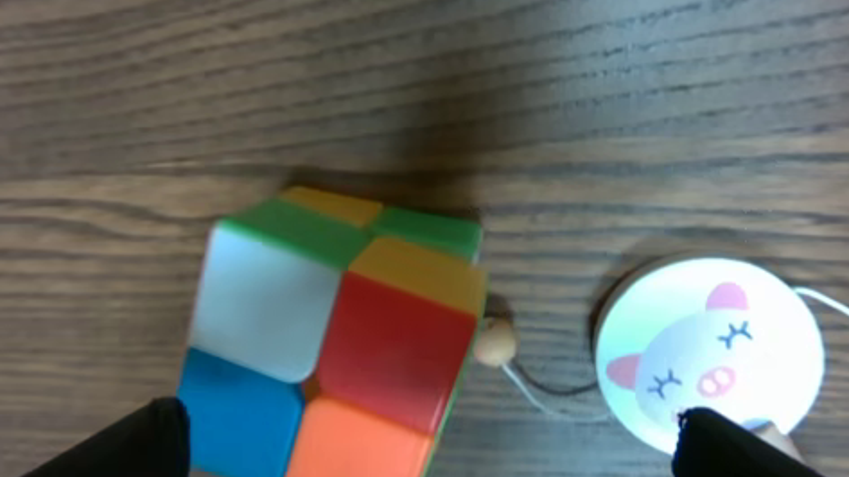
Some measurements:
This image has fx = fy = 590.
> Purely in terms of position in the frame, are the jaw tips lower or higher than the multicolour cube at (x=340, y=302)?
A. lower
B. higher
A
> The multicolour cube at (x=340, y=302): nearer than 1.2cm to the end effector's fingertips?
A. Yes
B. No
B
